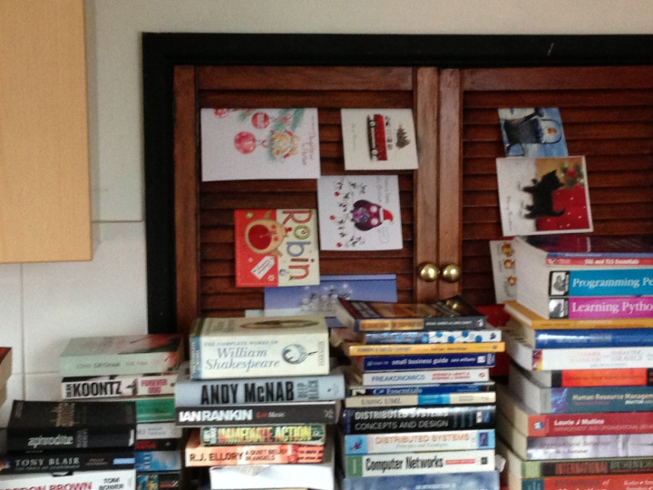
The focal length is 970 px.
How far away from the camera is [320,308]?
5.86 ft

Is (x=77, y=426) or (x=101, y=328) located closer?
(x=77, y=426)

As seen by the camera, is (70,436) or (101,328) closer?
(70,436)

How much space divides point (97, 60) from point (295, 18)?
1.17ft

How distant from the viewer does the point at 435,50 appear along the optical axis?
68.4 inches

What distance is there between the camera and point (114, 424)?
4.86 feet

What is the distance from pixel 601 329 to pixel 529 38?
547 mm

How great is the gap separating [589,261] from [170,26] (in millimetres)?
828

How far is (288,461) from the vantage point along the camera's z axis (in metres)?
1.48

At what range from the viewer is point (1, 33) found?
133cm

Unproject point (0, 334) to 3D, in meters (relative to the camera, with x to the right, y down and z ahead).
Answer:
(-0.58, 0.16, 1.73)

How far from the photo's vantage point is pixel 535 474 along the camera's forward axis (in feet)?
5.19

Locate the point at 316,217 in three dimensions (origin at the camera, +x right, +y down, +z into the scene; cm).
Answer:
(-2, -5, 177)

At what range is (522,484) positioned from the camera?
1.58 m

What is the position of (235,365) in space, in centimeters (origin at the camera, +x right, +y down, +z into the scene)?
(-14, 18, 148)

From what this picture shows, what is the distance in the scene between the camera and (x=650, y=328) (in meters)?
1.59

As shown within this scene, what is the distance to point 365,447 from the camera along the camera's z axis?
1571 mm

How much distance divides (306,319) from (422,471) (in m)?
0.31

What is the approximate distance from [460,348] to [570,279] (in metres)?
0.21

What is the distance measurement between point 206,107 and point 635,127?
81 centimetres
